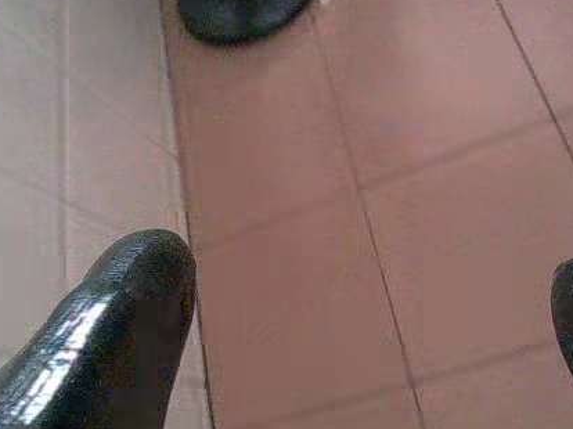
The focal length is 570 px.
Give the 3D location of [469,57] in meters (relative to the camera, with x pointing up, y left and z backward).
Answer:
(0.237, -0.277, -0.838)

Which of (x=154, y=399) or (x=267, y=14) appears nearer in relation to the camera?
(x=154, y=399)

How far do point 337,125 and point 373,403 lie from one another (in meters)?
0.418

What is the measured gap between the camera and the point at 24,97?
25.85 inches

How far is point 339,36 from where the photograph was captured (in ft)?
3.068

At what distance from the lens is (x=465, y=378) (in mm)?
692

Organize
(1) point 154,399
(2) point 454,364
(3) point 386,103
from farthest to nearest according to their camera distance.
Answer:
(3) point 386,103 > (2) point 454,364 > (1) point 154,399

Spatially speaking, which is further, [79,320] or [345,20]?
[345,20]

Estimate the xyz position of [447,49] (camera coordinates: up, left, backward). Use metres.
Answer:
(0.253, -0.248, -0.855)

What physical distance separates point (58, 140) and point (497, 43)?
0.620m

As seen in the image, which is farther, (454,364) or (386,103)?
(386,103)

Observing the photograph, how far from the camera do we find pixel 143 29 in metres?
0.995

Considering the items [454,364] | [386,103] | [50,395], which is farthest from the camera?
[386,103]

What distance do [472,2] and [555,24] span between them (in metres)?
0.131

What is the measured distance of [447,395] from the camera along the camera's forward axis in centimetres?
69.4

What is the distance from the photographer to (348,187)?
2.774ft

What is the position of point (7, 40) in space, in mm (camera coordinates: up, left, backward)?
(193, 309, -666)

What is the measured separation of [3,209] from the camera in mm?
566

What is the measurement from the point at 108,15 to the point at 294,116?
320 mm

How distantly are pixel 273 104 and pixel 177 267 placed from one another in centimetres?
86.6

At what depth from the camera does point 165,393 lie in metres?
0.089

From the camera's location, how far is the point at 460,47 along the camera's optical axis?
849mm

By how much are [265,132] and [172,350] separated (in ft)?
2.795
